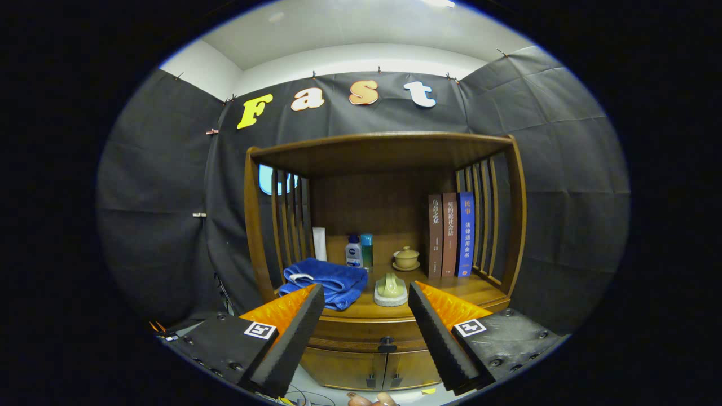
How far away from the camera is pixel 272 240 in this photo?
929 millimetres

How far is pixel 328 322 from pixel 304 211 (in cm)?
43.0

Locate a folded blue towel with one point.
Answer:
[324,282]

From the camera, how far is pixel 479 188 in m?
0.463

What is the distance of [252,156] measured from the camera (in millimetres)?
319

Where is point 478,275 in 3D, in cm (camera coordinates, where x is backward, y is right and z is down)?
(-41.8, 31.7, 20.9)

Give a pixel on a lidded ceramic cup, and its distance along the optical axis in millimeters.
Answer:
(406,257), 530 millimeters

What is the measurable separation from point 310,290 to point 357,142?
285mm

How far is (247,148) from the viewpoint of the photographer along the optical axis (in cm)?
97.1

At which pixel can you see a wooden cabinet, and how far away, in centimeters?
(372, 327), 28.6 centimeters

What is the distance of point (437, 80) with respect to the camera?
3.303ft

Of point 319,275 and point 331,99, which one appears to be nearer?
point 319,275

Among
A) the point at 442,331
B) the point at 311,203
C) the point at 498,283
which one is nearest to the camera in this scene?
the point at 442,331

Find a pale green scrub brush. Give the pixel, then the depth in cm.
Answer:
(391,288), 35.8 cm

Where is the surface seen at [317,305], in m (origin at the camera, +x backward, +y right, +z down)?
(-0.116, -0.035, 0.080)

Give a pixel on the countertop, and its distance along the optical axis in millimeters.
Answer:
[479, 290], 336 millimeters

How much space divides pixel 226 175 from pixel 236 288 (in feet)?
2.985

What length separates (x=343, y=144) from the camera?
0.321m

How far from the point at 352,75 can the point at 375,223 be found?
1282mm

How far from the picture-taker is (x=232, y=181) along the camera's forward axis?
0.962m

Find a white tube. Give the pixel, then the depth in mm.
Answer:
[320,244], 587 mm

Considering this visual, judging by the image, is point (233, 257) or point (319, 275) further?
point (233, 257)

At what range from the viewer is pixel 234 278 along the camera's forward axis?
3.179ft
